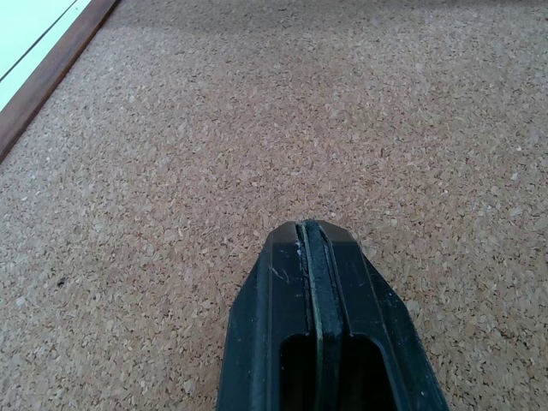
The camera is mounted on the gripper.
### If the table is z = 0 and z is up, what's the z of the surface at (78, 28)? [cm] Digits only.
0.0

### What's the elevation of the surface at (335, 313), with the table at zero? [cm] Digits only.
3.1

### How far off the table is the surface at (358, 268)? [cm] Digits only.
2.5

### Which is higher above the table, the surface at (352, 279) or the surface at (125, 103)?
surface at (352, 279)

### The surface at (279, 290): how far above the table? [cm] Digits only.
3.1

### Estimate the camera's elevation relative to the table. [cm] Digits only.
9.5

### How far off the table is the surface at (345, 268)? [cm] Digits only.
2.6

